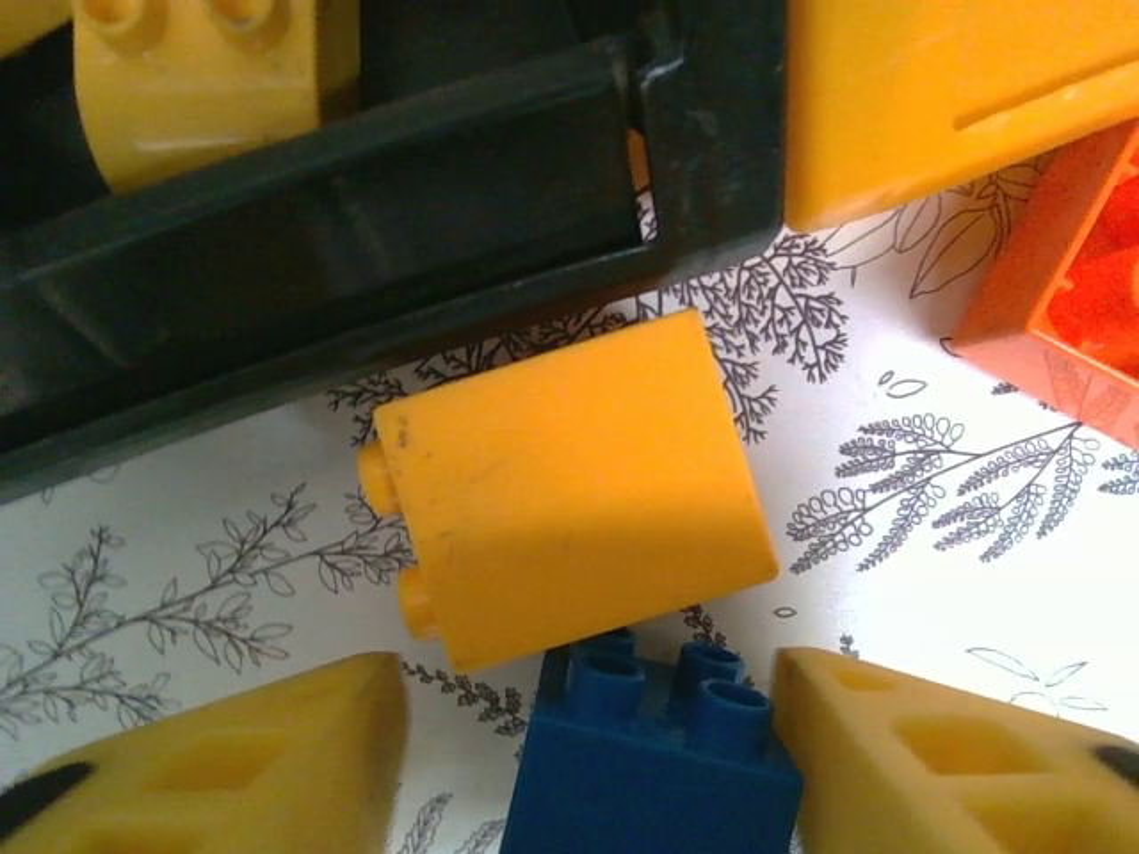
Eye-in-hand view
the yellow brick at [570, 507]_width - 3.8 centimetres.
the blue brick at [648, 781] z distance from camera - 7.7 centimetres.
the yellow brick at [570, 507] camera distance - 7.7 centimetres.
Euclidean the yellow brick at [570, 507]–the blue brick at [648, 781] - 3.2 centimetres.
